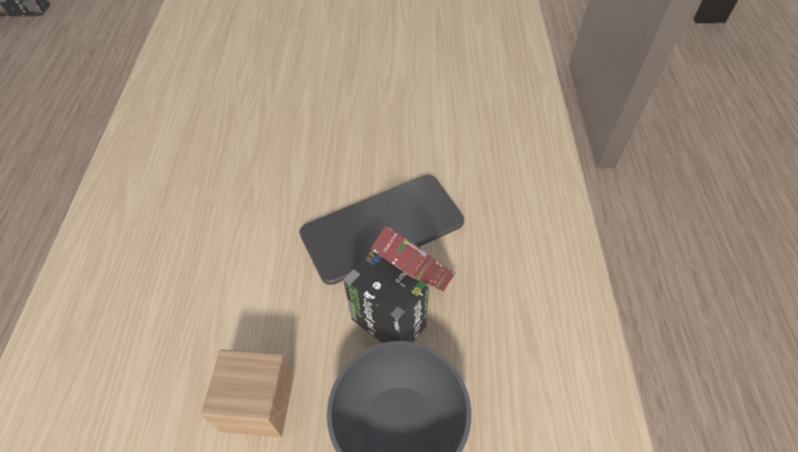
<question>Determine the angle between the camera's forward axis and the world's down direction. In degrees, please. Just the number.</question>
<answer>35</answer>
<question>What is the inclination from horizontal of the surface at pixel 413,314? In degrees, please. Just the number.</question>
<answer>90</answer>
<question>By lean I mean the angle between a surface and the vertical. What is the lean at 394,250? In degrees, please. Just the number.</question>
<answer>63</answer>
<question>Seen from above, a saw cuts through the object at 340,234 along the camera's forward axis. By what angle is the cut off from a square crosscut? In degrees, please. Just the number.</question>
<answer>27</answer>
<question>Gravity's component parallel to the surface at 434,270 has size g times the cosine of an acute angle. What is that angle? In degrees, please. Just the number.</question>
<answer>0</answer>
